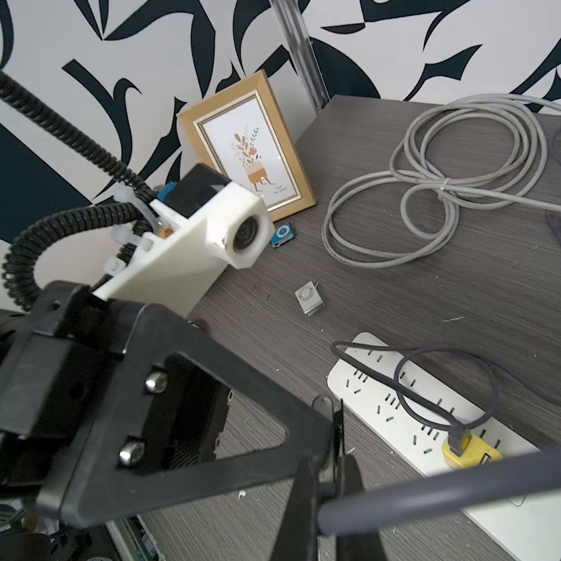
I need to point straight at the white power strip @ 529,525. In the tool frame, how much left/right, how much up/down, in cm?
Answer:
Right by 14.6 centimetres; down by 17.8 centimetres.
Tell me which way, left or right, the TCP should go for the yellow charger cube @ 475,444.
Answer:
Right.
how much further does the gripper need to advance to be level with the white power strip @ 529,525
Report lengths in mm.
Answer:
88 millimetres.
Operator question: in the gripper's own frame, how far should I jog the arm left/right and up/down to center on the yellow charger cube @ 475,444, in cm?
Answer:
Right by 10.6 centimetres; down by 12.8 centimetres.
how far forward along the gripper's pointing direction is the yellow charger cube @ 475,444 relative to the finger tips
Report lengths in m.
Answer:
0.112 metres.
